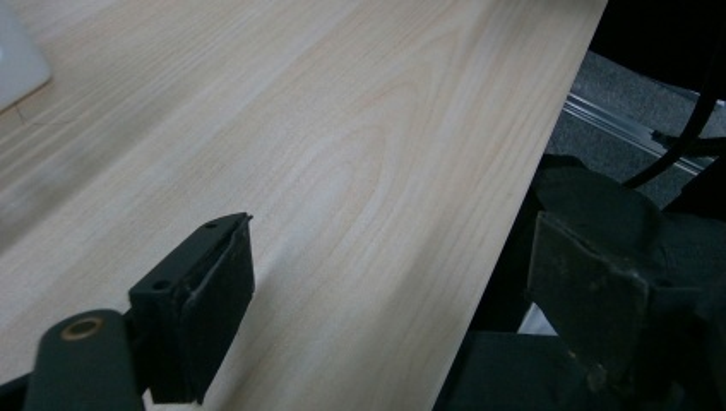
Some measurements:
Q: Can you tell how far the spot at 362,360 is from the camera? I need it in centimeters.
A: I'd say 10.8 centimeters.
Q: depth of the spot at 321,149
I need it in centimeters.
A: 14.0 centimeters.
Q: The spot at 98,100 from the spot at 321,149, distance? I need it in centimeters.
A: I'd say 8.3 centimeters.
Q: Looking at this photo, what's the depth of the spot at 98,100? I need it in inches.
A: The camera is 5.3 inches from the spot at 98,100.
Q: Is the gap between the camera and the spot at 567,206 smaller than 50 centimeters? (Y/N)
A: Y
